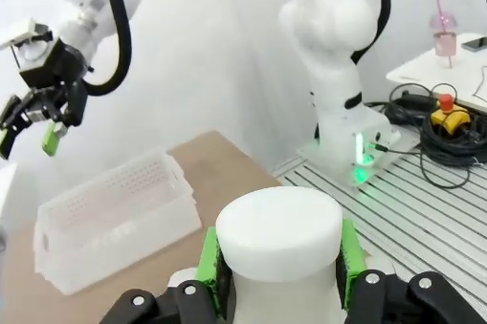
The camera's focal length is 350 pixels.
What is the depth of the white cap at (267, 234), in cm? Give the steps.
Actual size ≈ 4.7 cm
Edges: (217, 234), (341, 234)
Apparent size = 341 - 217 = 124 px
Depth = focal length * actual size / apparent size = 350 * 4.7 / 124 = 13.3 cm
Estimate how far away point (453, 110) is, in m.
0.76
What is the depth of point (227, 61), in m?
1.41
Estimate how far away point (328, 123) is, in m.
0.78
